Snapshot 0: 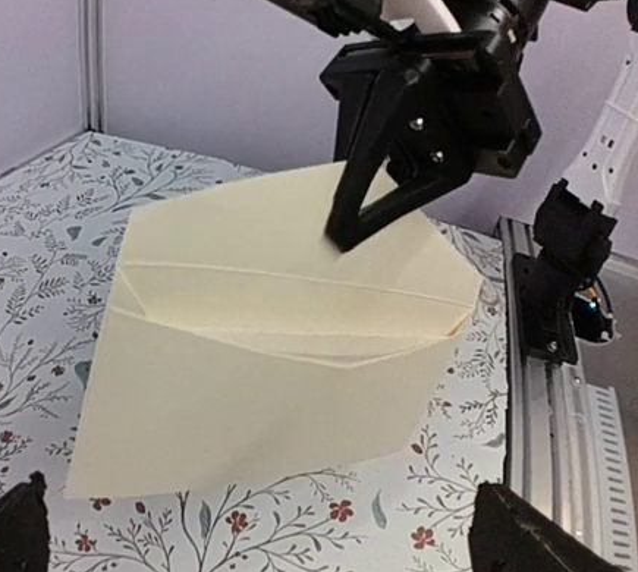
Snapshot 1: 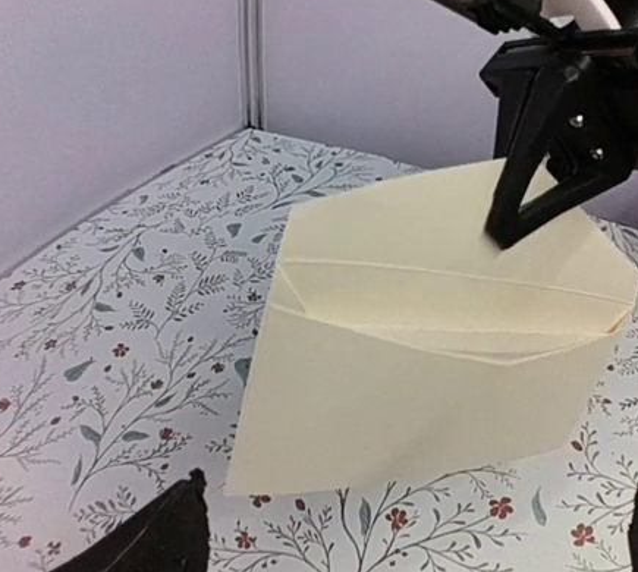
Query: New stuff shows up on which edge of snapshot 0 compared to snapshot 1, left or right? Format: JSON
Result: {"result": "right"}
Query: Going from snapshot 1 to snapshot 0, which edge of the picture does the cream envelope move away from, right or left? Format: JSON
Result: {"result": "right"}
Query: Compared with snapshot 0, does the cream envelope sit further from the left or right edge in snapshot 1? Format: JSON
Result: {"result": "left"}
